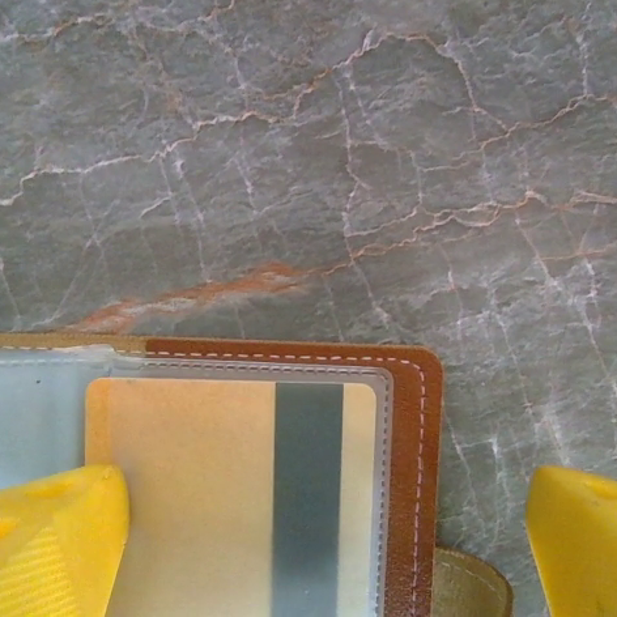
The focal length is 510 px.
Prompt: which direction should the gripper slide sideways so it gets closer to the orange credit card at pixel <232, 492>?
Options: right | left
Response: left

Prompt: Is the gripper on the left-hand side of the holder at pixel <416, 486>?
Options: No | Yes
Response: Yes

